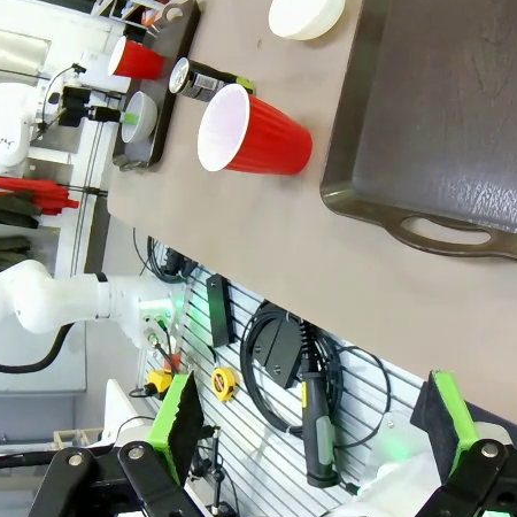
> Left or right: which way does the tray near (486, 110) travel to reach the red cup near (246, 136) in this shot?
left
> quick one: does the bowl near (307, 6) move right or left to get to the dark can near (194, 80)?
left
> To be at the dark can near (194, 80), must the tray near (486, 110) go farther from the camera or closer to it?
farther
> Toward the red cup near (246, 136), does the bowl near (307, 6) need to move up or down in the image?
down
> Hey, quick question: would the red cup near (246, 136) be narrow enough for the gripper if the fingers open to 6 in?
yes
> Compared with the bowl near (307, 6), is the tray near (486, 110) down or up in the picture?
down
